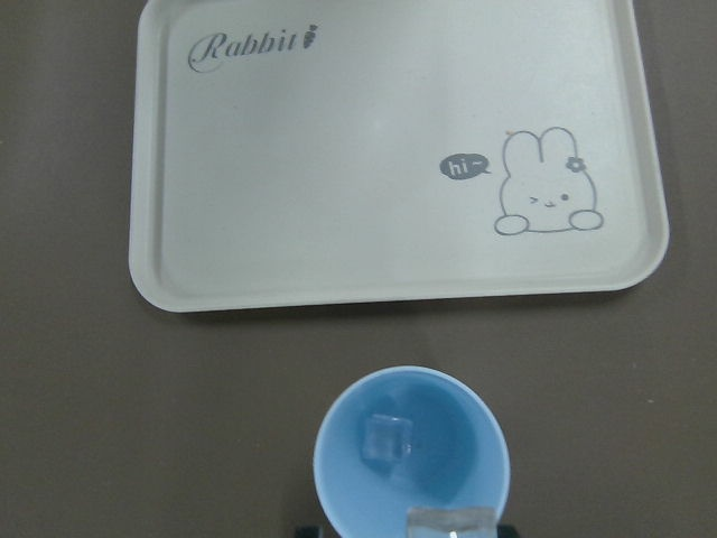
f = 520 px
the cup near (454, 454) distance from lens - 10.4 in
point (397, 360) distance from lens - 11.5 in
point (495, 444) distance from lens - 8.1 in
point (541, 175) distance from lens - 11.9 in
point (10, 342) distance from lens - 12.7 in
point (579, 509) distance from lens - 10.5 in
